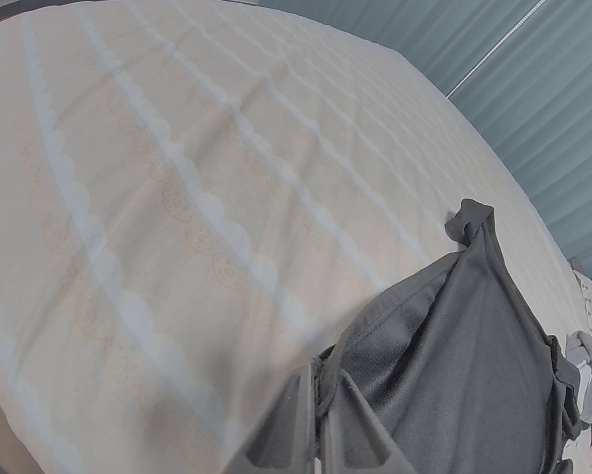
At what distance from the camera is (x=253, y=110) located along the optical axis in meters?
0.231

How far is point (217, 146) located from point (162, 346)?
0.483 ft

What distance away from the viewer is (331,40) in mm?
521

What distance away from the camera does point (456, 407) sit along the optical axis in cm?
15.0

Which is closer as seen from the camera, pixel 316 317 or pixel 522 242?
pixel 316 317

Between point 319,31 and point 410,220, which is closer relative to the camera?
point 410,220

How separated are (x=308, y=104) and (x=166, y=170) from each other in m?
0.198

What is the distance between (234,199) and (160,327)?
0.096m

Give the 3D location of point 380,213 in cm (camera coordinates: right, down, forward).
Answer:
(8.4, -2.4, 23.8)

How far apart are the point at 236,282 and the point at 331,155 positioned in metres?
0.168

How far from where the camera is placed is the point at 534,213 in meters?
0.757

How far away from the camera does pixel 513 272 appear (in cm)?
33.6

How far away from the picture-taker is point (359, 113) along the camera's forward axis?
336 mm

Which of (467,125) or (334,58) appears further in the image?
(467,125)

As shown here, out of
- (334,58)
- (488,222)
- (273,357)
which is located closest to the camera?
(273,357)

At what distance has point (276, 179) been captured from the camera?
0.652ft

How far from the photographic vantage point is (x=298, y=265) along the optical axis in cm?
16.9

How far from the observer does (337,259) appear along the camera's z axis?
18.6cm

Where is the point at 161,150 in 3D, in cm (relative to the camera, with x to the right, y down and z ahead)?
(-9.7, -6.2, 16.3)

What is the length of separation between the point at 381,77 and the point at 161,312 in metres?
0.653

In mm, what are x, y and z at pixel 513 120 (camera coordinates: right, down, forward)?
(1161, -647, 970)

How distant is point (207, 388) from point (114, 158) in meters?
0.154

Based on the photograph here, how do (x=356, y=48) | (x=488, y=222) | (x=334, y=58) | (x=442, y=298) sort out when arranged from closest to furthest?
(x=442, y=298) < (x=488, y=222) < (x=334, y=58) < (x=356, y=48)
